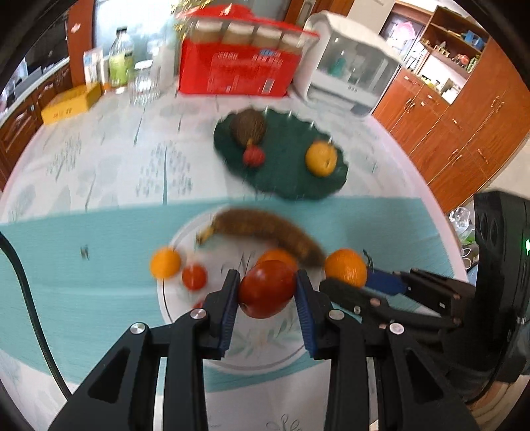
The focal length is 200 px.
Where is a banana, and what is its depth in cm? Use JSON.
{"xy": [238, 222], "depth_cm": 22.6}
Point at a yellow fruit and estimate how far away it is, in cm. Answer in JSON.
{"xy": [344, 265], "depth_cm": 14.5}
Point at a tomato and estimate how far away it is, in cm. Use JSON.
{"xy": [267, 287], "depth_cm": 10.3}
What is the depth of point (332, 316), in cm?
7.4
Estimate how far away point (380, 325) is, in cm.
9.2
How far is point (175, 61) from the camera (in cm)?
37.5
